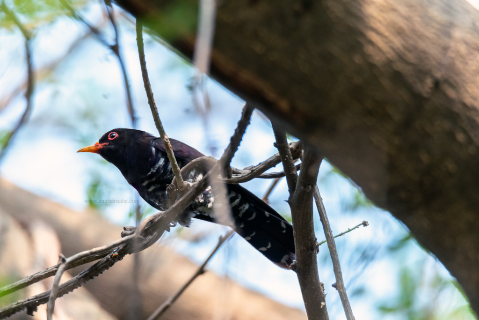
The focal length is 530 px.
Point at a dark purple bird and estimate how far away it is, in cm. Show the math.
Location: (159, 174)
Edge pixels: (102, 137), (293, 247)
Span in pixels = √((293 − 102)² + (247 − 137)²) = 220 px
Actual span ≈ 14.8 cm
Distance from the camera = focal length × actual span ÷ span in pixels = 530 × 14.8 ÷ 220 = 35.7 cm
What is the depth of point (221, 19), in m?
0.174
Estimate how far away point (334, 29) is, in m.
0.174
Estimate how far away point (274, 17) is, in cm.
17.4
